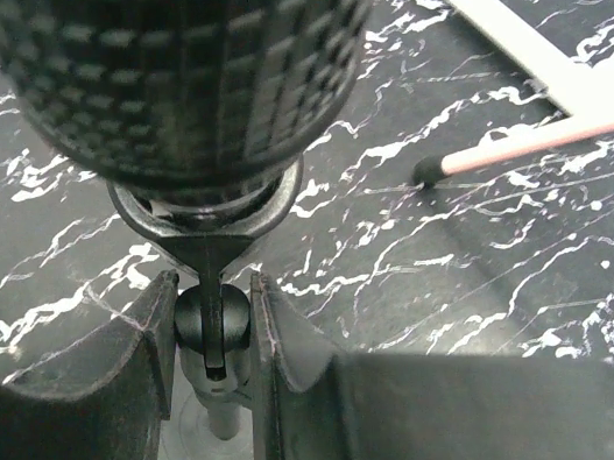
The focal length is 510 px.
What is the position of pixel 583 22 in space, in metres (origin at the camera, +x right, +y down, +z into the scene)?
(0.255, -0.194, 0.503)

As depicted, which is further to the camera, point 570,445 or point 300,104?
point 300,104

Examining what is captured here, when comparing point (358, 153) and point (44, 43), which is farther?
point (358, 153)

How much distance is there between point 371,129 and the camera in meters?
0.422

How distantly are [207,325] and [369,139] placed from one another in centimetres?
31.1

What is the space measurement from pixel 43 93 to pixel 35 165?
0.381 meters

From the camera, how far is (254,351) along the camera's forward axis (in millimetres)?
130

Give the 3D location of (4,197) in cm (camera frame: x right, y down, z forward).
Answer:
(-23.7, -2.5, 36.7)

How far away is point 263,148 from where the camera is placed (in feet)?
0.233

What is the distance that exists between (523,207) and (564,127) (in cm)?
9.6

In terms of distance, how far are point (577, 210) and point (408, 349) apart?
17.2 cm

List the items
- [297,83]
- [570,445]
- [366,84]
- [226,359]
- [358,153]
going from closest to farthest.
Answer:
[570,445] < [297,83] < [226,359] < [358,153] < [366,84]

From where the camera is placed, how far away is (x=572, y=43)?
0.487 meters

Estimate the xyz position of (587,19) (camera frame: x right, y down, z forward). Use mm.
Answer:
(261, -198, 506)

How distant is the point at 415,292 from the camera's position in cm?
35.1

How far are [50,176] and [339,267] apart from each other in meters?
0.237

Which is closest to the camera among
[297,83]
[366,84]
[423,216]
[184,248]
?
[297,83]

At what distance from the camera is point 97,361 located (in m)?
0.077

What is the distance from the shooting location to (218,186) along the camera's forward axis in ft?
0.249

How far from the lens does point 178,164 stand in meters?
0.068

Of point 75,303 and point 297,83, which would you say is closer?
point 297,83

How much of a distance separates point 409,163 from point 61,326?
0.927ft

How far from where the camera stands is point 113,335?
9.0cm
